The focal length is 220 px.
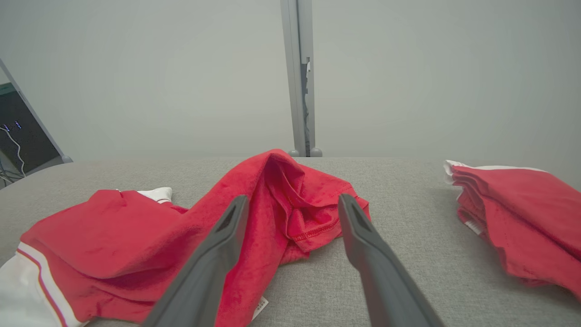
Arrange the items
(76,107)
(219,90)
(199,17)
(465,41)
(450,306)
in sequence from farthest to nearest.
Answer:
(76,107), (219,90), (199,17), (465,41), (450,306)

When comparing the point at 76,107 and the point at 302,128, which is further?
the point at 76,107

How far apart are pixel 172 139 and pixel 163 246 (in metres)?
0.720

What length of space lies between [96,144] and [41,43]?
1.164 feet

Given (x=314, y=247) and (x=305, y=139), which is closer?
(x=314, y=247)

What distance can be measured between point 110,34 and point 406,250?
0.895 m

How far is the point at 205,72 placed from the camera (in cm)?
64.2

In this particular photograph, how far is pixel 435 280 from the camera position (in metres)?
0.201

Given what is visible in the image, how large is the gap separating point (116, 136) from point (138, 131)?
0.339ft

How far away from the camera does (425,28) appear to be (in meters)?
0.507

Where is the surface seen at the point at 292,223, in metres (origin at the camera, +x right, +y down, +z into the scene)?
(0.003, 0.041, 0.219)

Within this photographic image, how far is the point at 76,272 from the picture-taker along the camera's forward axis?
200 millimetres

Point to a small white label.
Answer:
(259,308)

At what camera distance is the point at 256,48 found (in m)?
0.587

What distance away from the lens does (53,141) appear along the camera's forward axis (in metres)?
0.881

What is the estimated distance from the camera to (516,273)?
0.171m

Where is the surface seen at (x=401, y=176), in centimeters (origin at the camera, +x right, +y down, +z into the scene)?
(17.5, -0.8, 34.7)

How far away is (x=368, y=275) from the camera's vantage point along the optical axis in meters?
0.073
